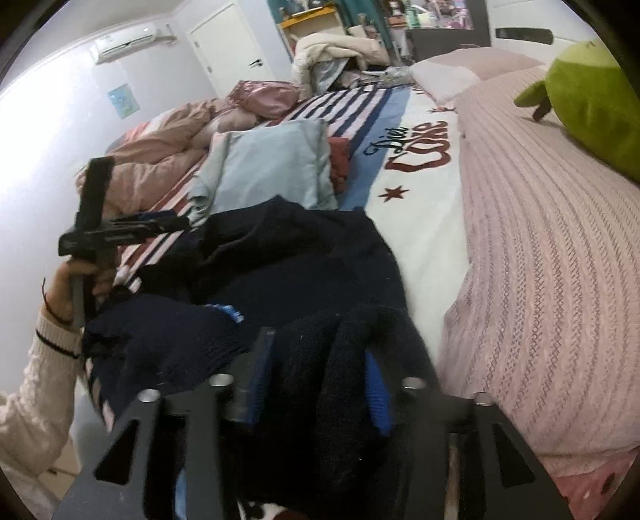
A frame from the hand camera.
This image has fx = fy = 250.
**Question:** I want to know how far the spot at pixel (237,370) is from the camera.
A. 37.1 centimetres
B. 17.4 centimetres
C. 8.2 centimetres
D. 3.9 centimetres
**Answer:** C

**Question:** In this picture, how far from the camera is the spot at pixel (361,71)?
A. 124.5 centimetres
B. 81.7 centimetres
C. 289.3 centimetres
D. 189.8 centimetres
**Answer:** A

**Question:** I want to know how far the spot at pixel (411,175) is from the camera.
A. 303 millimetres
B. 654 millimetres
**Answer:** A

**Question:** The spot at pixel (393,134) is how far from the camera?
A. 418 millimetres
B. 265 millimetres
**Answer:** A

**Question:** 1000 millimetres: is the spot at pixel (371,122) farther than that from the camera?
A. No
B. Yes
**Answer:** A

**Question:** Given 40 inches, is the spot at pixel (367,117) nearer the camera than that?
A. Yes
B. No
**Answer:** A

